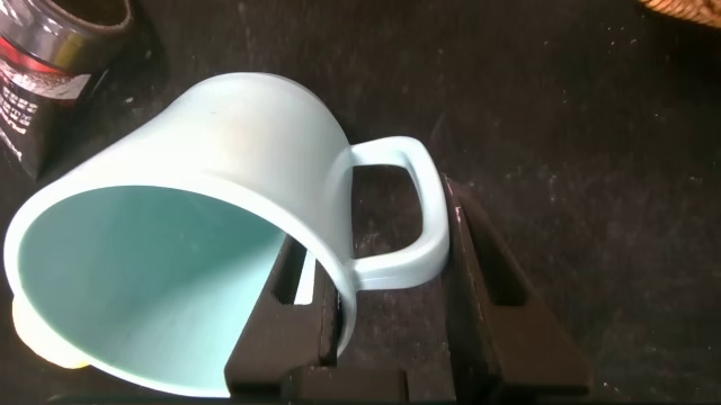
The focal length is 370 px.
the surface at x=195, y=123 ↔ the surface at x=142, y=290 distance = 61 mm
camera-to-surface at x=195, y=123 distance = 88 mm
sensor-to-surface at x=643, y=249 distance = 175 mm
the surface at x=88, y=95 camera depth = 188 mm
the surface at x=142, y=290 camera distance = 115 mm
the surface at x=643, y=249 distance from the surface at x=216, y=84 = 201 mm
